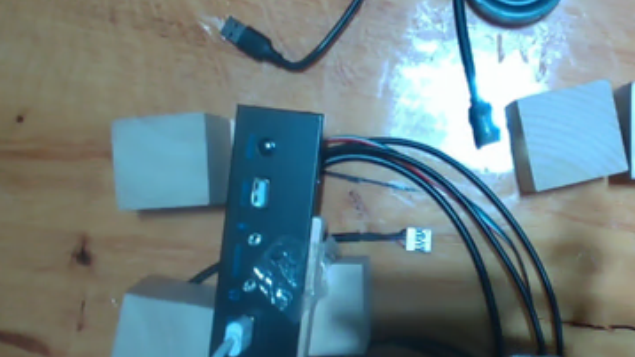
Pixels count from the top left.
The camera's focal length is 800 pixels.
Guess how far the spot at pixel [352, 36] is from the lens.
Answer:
462mm.
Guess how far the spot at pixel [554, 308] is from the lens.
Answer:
438mm.
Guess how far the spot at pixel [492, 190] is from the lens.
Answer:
449mm.
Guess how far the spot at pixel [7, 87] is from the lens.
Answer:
487mm.
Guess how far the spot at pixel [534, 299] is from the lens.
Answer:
448mm.
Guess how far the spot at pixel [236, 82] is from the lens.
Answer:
471mm.
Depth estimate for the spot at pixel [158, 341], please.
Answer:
417mm.
